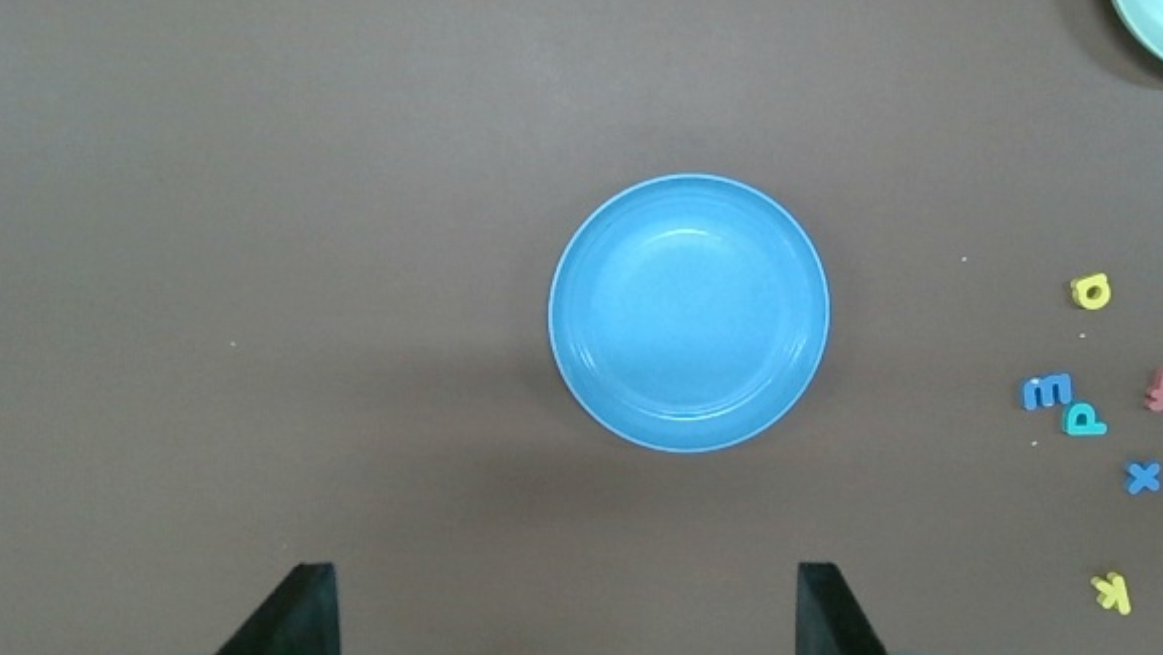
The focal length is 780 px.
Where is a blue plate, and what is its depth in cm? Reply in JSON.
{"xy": [687, 310], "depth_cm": 56.3}
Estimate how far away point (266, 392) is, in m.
0.567
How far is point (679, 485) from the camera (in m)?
0.586
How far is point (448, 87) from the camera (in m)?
0.545
